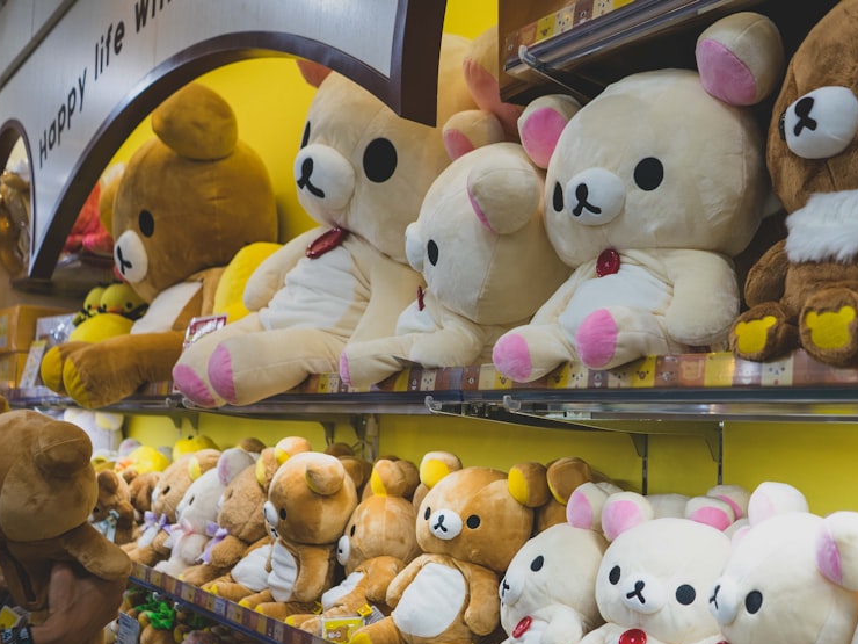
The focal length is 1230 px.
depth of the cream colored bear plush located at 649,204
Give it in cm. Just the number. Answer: 134
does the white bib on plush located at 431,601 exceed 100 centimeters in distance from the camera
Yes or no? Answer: Yes
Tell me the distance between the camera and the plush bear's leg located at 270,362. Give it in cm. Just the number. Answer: 163
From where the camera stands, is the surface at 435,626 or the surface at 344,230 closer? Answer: surface at 435,626
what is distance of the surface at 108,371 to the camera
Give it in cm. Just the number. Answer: 191
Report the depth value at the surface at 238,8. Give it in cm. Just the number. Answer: 174
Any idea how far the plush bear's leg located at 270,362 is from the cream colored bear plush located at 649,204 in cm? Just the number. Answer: 59
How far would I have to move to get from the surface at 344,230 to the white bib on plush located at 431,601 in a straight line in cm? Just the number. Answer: 59
